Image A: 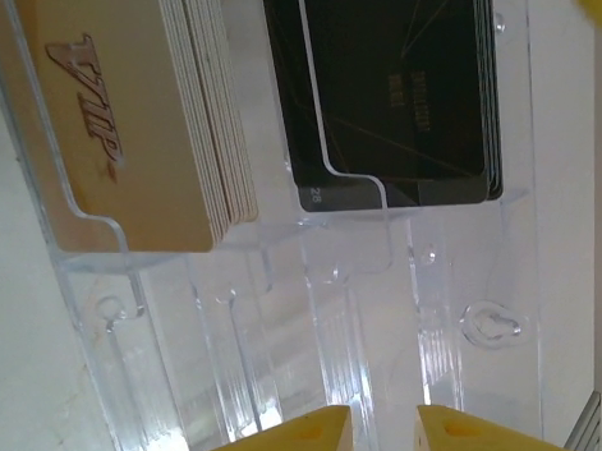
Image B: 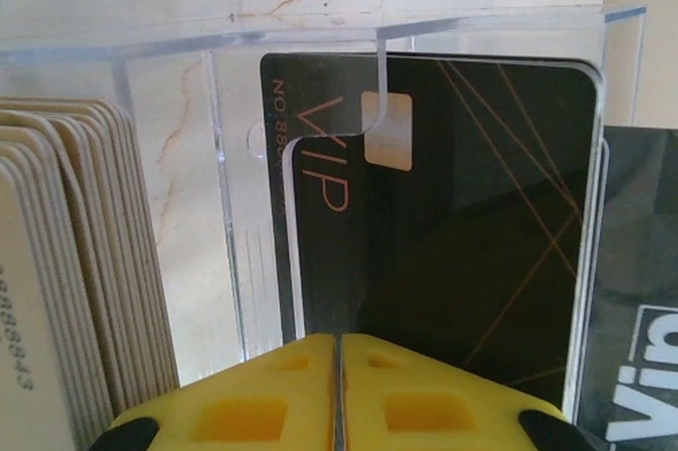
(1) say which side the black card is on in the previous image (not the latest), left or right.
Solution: right
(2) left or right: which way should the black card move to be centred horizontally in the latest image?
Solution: left
